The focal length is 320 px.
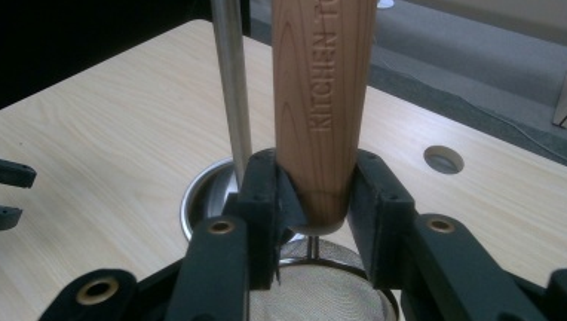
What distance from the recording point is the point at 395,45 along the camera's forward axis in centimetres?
232.5

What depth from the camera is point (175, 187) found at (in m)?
0.377

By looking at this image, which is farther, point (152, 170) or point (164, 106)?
point (164, 106)

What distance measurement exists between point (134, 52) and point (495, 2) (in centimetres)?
172.7

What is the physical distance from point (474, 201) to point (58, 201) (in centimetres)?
48.1

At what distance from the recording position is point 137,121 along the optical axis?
452 millimetres

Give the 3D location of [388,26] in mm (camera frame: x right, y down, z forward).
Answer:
(825, -1061, 2513)

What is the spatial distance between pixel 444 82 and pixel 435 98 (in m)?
0.204

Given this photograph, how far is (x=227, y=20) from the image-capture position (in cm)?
19.3

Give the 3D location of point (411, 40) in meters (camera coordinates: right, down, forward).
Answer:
(0.955, -0.890, 2.373)

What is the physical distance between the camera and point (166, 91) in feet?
1.627

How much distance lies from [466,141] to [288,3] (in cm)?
46.0

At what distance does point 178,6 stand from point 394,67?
1.388 m

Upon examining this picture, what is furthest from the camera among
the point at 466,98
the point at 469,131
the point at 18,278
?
the point at 466,98

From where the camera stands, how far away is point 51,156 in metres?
0.405

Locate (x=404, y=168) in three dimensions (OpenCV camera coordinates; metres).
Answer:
(0.155, 0.010, 0.413)

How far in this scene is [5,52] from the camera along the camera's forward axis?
3.162 feet

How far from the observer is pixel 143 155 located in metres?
0.410

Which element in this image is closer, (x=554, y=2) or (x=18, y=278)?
(x=18, y=278)

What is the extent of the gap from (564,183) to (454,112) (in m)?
1.616

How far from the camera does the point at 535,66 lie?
2.206m

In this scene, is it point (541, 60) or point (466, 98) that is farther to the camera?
point (541, 60)

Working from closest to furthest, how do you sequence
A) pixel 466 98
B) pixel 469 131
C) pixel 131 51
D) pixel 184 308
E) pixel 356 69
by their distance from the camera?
pixel 184 308 < pixel 356 69 < pixel 469 131 < pixel 131 51 < pixel 466 98
